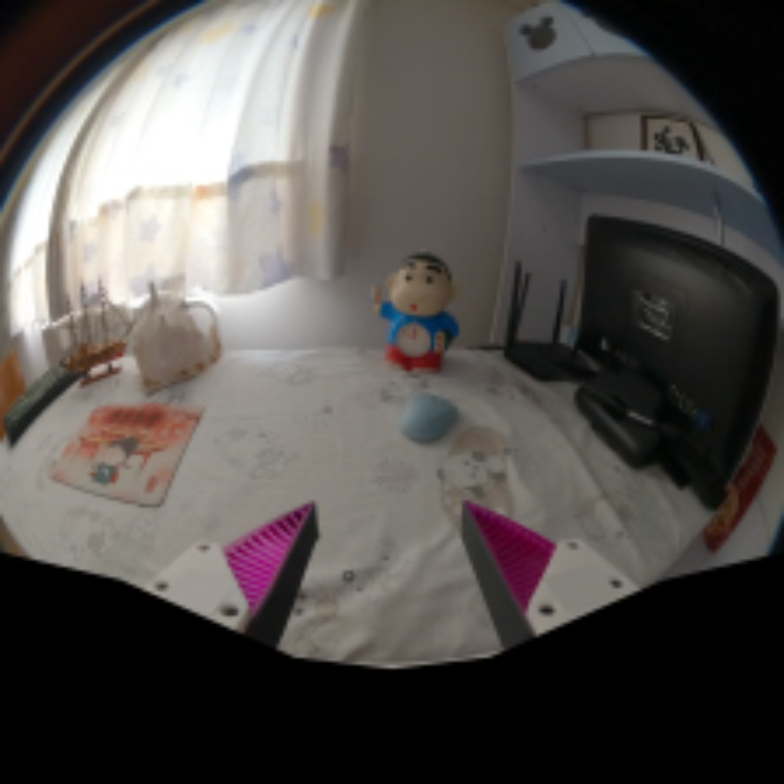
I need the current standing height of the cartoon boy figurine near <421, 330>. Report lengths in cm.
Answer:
It's 20.0 cm tall.
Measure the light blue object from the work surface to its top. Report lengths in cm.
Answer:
It stands 3.7 cm high.
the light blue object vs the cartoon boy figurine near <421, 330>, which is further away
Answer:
The cartoon boy figurine, it's more distant.
